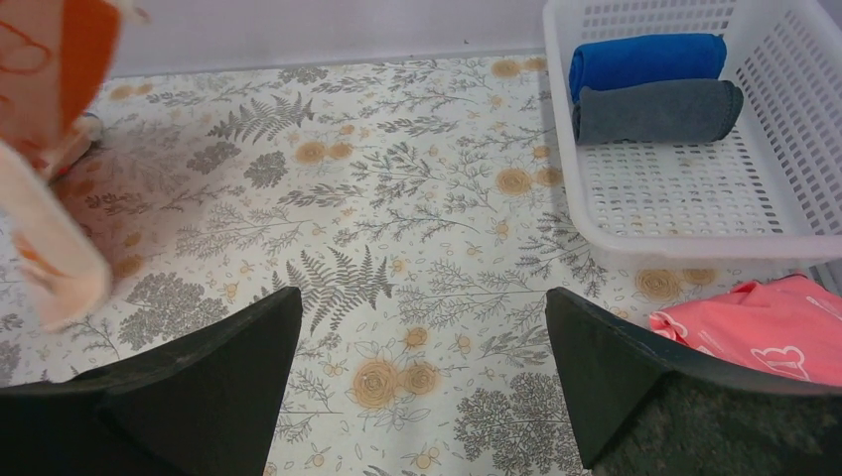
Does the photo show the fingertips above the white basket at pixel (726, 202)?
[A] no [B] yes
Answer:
A
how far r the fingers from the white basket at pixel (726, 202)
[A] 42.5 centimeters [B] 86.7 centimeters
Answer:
A
